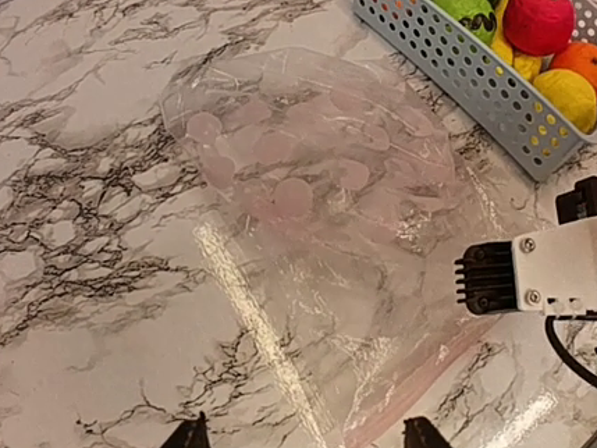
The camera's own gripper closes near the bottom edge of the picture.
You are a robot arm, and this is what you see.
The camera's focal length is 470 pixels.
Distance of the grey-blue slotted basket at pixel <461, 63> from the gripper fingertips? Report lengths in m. Approx. 0.375 meters.
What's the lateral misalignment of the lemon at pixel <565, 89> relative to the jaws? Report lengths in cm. Right 23.4 centimeters.
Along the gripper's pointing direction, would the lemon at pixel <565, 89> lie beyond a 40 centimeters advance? No.
